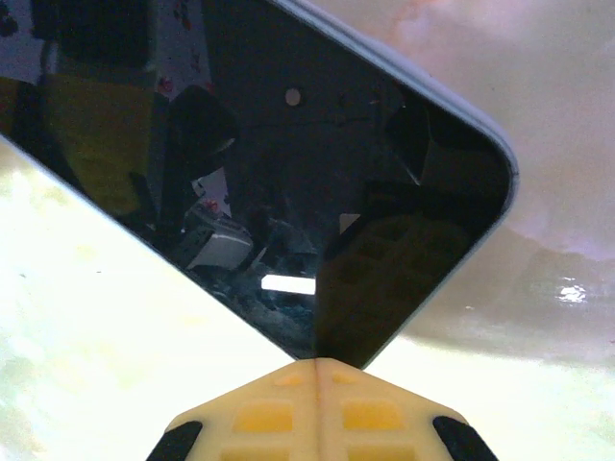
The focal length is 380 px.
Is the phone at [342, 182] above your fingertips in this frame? Yep.
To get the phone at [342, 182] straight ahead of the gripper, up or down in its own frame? Up.
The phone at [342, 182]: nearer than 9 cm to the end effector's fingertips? Yep.
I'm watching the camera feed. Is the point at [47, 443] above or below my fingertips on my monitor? Below.
